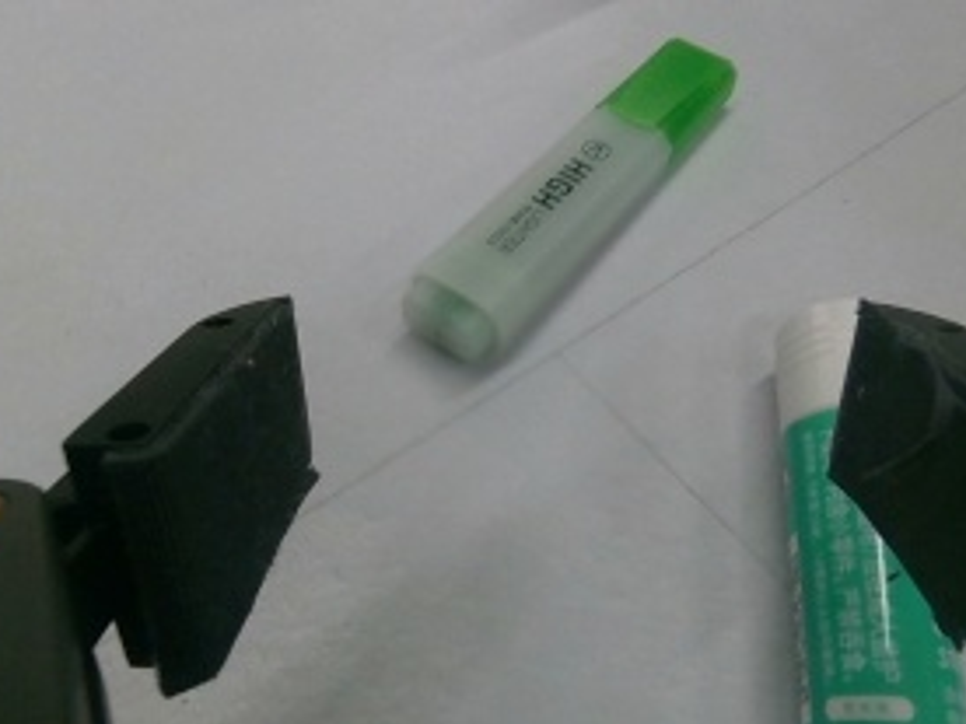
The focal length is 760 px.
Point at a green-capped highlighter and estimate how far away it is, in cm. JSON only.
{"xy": [498, 271], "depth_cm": 16.2}
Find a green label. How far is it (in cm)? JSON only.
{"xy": [880, 659], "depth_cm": 11.5}
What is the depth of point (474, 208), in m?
0.191
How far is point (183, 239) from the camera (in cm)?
18.0
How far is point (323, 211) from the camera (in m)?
0.188
